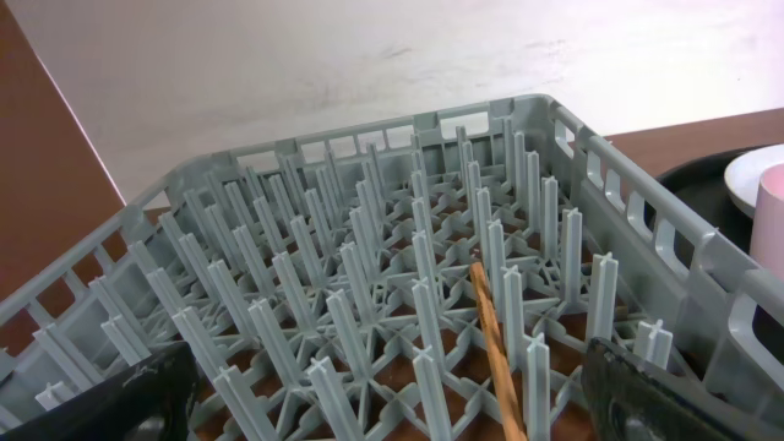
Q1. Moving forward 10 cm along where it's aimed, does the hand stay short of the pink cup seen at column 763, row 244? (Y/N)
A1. Y

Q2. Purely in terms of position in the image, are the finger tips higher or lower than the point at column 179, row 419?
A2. higher

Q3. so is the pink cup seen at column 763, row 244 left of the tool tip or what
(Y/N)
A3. N

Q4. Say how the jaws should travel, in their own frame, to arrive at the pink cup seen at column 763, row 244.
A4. 25.2 cm to the right; 5.9 cm down; 16.3 cm forward

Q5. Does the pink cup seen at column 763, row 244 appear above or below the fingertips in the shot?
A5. above

